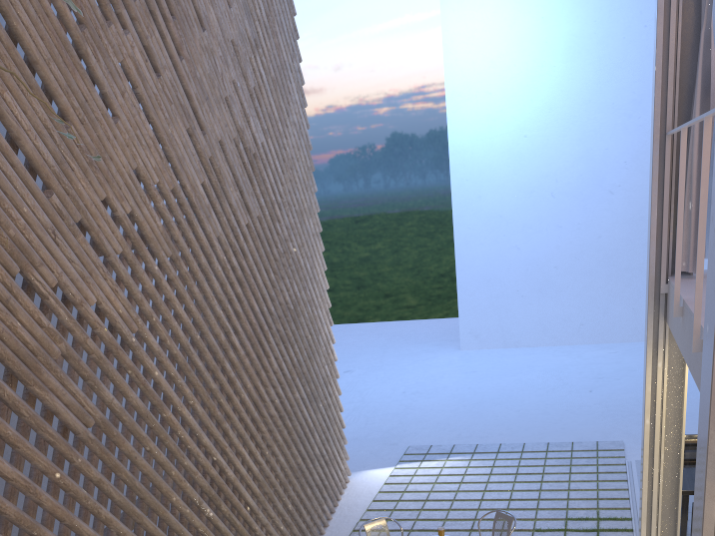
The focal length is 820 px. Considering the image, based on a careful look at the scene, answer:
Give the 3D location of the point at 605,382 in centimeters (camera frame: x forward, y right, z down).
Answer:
(751, 227, 99)

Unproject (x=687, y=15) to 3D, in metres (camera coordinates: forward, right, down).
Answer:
(3.18, 1.13, -0.82)

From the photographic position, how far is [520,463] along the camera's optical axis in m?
5.42

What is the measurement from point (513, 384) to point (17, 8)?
6.22 meters

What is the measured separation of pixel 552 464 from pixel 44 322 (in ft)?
13.2

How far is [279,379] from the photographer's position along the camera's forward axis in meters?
4.05

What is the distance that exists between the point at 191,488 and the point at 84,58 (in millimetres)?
1244

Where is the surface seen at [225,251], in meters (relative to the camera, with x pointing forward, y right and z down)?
(3.50, -0.52, -0.05)

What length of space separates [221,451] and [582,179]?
6838mm

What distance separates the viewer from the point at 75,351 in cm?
214

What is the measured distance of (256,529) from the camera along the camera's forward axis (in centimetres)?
334

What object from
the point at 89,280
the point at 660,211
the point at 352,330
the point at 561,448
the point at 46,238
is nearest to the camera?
the point at 46,238

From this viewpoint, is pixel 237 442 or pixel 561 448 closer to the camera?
pixel 237 442

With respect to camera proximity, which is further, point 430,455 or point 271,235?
point 430,455

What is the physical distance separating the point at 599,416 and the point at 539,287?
319 cm

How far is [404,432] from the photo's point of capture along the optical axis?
652 centimetres

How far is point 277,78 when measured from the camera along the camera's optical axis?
4707 millimetres

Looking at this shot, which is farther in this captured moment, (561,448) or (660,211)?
(561,448)

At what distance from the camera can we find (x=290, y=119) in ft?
16.0

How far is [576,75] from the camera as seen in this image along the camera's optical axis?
30.2ft

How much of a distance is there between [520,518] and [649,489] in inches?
50.9

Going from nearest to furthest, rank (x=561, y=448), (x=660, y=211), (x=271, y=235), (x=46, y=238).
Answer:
(x=46, y=238) < (x=660, y=211) < (x=271, y=235) < (x=561, y=448)

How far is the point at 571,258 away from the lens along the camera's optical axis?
30.7 ft
